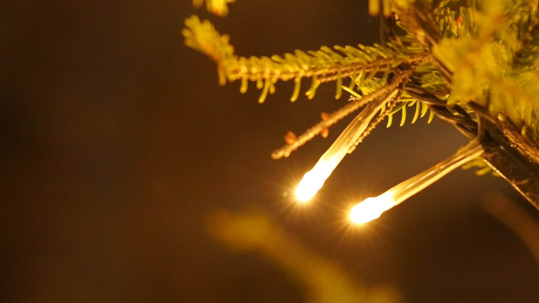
Depth of the clear plastic bulb casing @ [414, 184] from the viewer (inches)? No need to be exact. Number only.
Answer:
4
Distance of the green foliage @ [295, 62] from camera < 3.1 in? Answer yes or no.
Answer:
No
Check whether the distance from the camera to pixel [337, 61] is below 3 in. Answer yes or no.
Answer:
No
